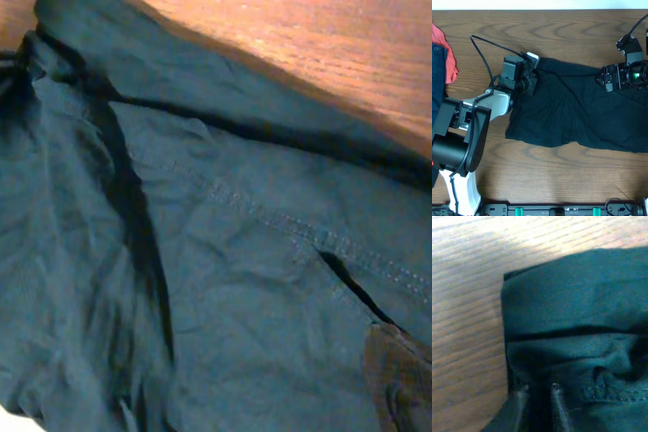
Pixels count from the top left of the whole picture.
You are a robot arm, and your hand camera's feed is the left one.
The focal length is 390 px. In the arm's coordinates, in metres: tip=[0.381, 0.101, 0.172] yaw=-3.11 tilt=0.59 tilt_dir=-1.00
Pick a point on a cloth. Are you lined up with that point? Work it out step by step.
Cloth: pixel (244, 264)
Where the gripper would land: (252, 287)
Offset right in the picture ≈ -0.006 m
Offset up in the picture ≈ 0.014 m
Picture right, in the arm's axes = (cos(yaw), sin(yaw)) = (cos(-3.11), sin(-3.11)) = (-1.000, -0.032)
Picture up, in the arm's axes = (-sin(yaw), cos(yaw)) = (0.032, -1.000)
Move = offset right × picture right + offset up × picture up = -0.006 × (-1.000, -0.032) + 0.014 × (0.032, -1.000) = (0.006, -0.014) m
Target = tip + move = (0.381, 0.101) + (0.006, -0.014) = (0.387, 0.087) m
Length of the move = √(0.006² + (-0.014)²) = 0.015 m
Lined up (within 0.02 m)? 0.015 < 0.02, so yes
